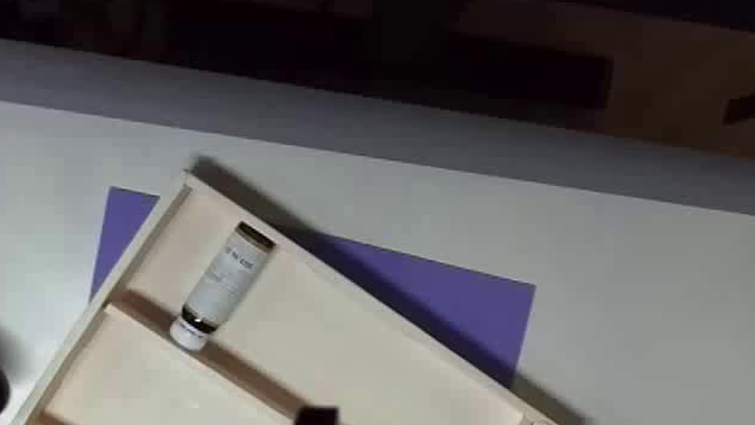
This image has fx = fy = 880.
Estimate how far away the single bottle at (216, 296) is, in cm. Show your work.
Actual size ≈ 7.8 cm
Edge pixels: (182, 346), (260, 233)
Apparent size = √((260 - 182)² + (346 - 233)²) = 137 px
Distance from the camera = focal length · actual size / apparent size = 880 · 7.8 / 137 = 50.1 cm
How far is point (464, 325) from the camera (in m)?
0.53
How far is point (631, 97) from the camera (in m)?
1.33
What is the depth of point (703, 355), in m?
0.55
